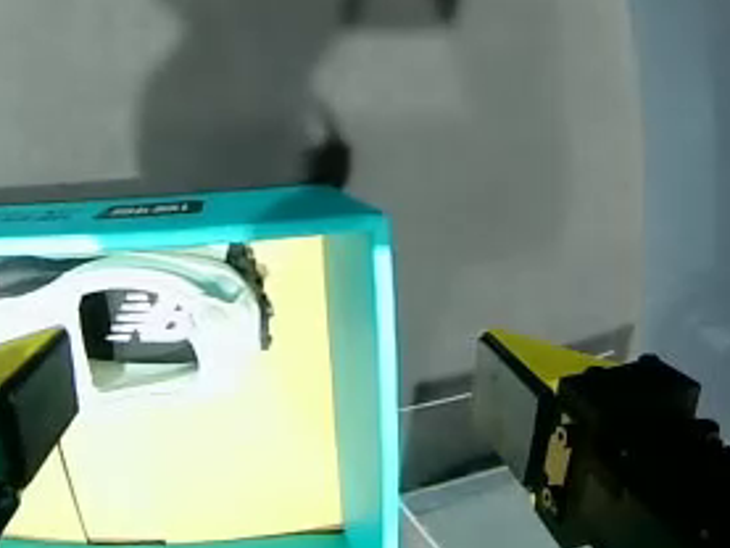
**Question:** Estimate the camera's range to point (264, 462).
a: 40.9 cm b: 70.2 cm
**Answer:** a

**Question:** Taking point (444, 109) as the reference, how far behind it is point (718, 96) in depth?
a: 91.4 cm b: 200.2 cm c: 438.7 cm d: 961.1 cm
**Answer:** a

**Question:** Which is closest to the camera between point (546, 288) and point (383, 378)?
a: point (383, 378) b: point (546, 288)
**Answer:** a

**Question:** Is point (438, 238) in excess of 20 cm from the lens?
a: Yes b: No
**Answer:** a

